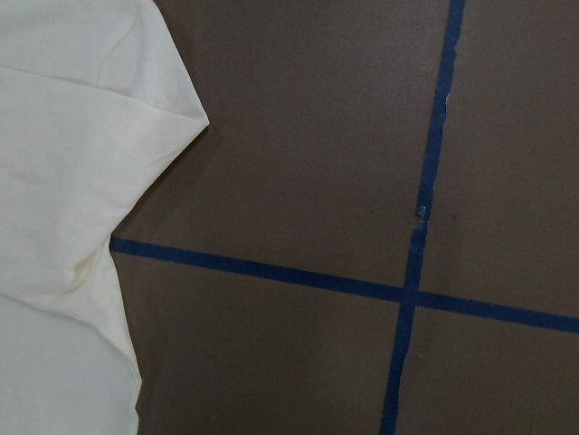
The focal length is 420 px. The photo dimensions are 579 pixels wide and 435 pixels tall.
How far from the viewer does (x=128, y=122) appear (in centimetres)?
29.1

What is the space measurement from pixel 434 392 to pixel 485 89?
20.7 centimetres

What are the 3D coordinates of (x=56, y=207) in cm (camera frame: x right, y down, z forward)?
(-16.0, -0.6, 28.6)

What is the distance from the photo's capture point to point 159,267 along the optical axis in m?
0.29

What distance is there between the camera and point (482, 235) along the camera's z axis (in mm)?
280

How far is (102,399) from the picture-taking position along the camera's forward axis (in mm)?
280

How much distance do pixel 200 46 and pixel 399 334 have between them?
24.2 centimetres

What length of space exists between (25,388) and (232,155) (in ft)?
0.70

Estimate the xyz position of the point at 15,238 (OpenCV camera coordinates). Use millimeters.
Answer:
(-190, 16, 288)

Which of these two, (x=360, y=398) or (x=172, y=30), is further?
(x=172, y=30)

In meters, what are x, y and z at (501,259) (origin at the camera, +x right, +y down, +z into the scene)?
(0.141, 0.029, 0.279)

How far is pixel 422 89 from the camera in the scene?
28.8 centimetres

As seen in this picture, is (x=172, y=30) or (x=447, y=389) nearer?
(x=447, y=389)

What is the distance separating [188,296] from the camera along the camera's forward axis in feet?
0.94

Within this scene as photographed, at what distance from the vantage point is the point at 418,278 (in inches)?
11.03

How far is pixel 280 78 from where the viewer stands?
0.962 feet

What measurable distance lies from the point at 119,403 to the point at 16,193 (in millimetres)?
161

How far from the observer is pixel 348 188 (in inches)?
11.26

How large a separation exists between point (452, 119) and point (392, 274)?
4.47 inches

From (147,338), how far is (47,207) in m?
0.11
